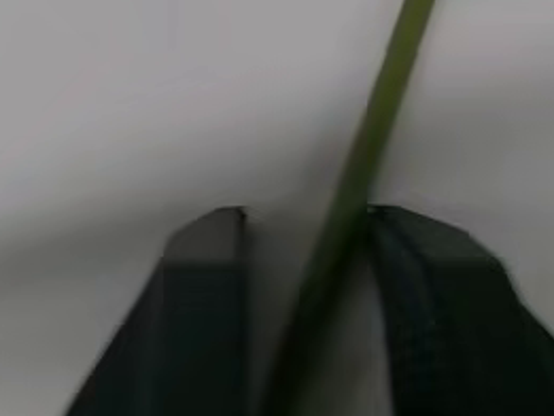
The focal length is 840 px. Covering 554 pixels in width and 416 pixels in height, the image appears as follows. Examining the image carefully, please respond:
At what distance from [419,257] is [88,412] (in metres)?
0.03

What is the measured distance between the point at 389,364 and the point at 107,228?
0.123ft

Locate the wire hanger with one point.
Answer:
(402, 52)

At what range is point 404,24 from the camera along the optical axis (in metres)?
0.11

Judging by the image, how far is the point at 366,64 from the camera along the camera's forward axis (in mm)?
106

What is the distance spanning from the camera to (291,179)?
0.10 m

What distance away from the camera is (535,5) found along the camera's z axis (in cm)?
11.0

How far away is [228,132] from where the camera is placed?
104 millimetres

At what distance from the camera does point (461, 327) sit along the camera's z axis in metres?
0.07

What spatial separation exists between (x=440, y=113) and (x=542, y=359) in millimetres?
42

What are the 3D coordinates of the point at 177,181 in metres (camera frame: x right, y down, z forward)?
(-0.012, -0.003, 0.102)

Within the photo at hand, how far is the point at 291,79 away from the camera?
0.10 m

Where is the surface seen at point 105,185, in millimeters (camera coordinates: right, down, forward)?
(-21, -3, 101)

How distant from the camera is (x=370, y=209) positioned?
93 mm
